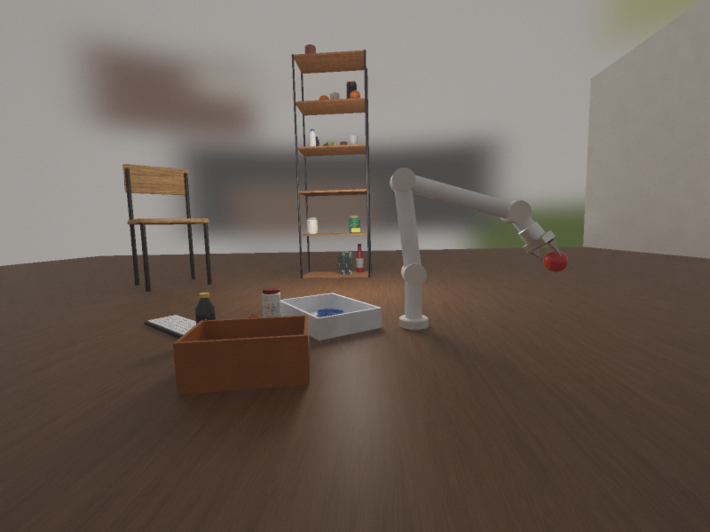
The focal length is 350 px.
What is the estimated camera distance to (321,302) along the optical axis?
1575 millimetres

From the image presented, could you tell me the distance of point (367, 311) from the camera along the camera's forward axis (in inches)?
49.56

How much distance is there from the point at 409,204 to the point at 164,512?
1035 millimetres

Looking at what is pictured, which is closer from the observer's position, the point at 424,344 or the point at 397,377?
the point at 397,377

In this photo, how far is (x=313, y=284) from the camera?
2.367 meters

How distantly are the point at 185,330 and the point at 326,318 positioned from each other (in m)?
0.524

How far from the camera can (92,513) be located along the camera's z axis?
0.463 m

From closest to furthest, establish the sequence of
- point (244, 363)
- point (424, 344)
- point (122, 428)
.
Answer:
point (122, 428) < point (244, 363) < point (424, 344)

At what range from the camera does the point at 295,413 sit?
70.4 centimetres

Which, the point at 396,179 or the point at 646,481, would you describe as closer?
the point at 646,481

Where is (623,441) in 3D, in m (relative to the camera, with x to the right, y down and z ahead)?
(0.453, 0.295, 0.591)

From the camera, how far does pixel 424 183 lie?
48.23 inches

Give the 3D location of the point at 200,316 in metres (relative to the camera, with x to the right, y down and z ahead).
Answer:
(-0.504, 0.163, 1.141)

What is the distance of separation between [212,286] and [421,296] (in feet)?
5.303

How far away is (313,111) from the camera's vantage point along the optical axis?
8.918 ft

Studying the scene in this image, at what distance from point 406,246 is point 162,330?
3.117 ft

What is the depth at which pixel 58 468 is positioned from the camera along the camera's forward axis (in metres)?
0.555
